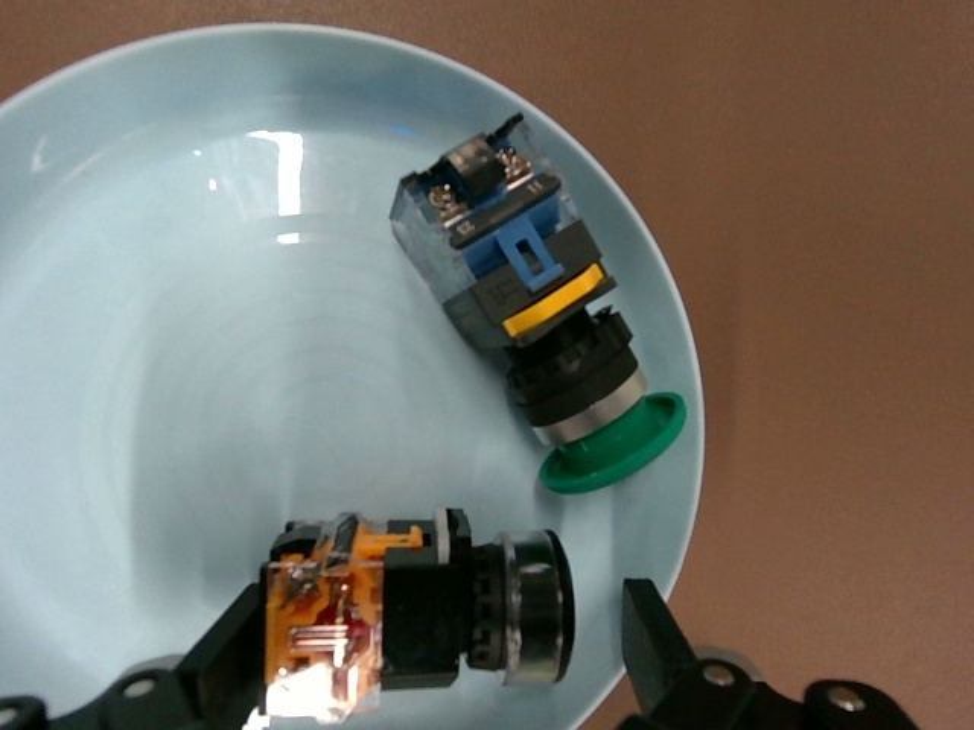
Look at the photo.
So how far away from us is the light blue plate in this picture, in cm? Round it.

14

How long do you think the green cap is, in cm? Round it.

4

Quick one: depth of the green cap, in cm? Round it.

13

